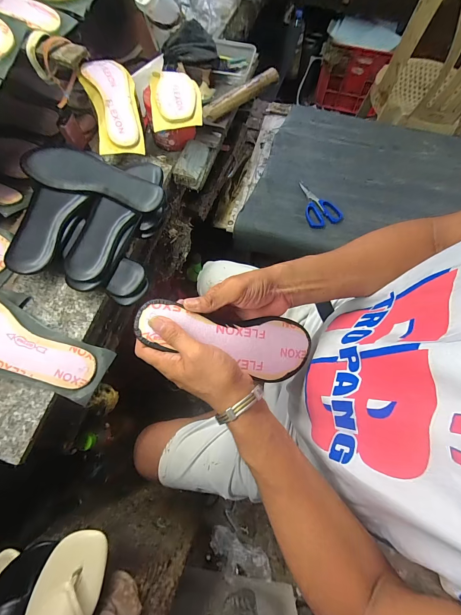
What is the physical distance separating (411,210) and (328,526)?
0.77 metres

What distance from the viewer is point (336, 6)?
3.862 ft

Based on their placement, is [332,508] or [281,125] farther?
[281,125]

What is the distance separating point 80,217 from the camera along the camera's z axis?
1.634 ft

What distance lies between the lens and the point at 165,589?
51.3cm

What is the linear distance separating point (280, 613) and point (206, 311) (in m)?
0.91

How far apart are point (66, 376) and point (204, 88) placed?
71.1 cm

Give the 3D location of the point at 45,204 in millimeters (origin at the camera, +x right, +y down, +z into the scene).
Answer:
(-317, -178, 491)

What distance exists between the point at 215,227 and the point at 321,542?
66.0 cm

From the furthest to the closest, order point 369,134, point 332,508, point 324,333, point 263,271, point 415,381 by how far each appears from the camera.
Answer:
point 369,134 → point 324,333 → point 263,271 → point 332,508 → point 415,381

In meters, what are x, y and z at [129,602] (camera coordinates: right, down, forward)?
(-0.144, 0.422, 0.429)

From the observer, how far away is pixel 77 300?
48.8cm

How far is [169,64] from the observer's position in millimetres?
657

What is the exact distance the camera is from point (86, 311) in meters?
0.48

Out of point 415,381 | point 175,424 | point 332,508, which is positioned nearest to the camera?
point 415,381

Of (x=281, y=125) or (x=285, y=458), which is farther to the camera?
(x=281, y=125)

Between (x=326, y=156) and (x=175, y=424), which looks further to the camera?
(x=326, y=156)

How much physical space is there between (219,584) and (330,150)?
1.28 metres

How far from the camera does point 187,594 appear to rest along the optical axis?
0.78 metres

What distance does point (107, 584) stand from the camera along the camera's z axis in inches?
17.31

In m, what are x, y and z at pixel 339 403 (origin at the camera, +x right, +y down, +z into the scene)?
(0.126, 0.111, 0.335)

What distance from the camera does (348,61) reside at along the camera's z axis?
132.3 centimetres

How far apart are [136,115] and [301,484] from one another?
2.148 feet
